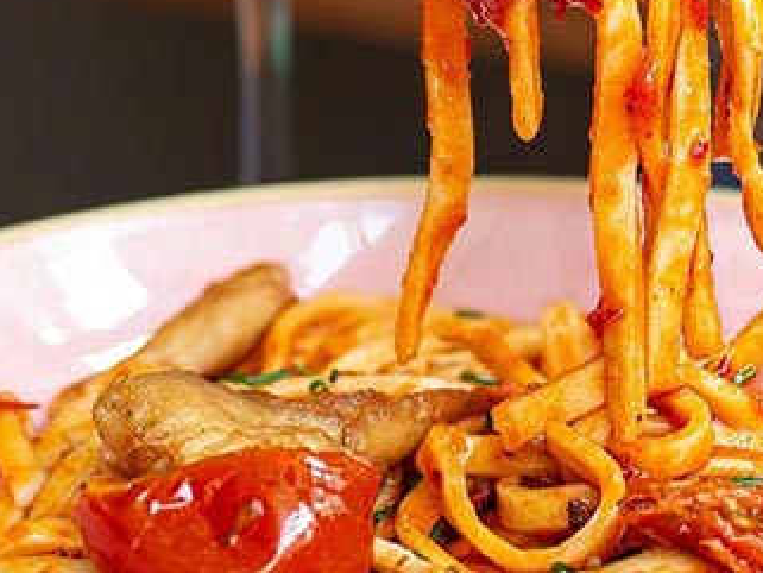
Q1. what's the real distance the browned mushroom piece near <262, 417> to the halved cherry tomato near <236, 533>
Report lengths in mm. No need to be exact.
A1. 35

Q2. Say the depth of the browned mushroom piece near <262, 417>. Report lengths in mm. No need to be exact.
A2. 496

Q3. In this image, is the halved cherry tomato near <236, 533> over 870mm away from the camera?
A3. no

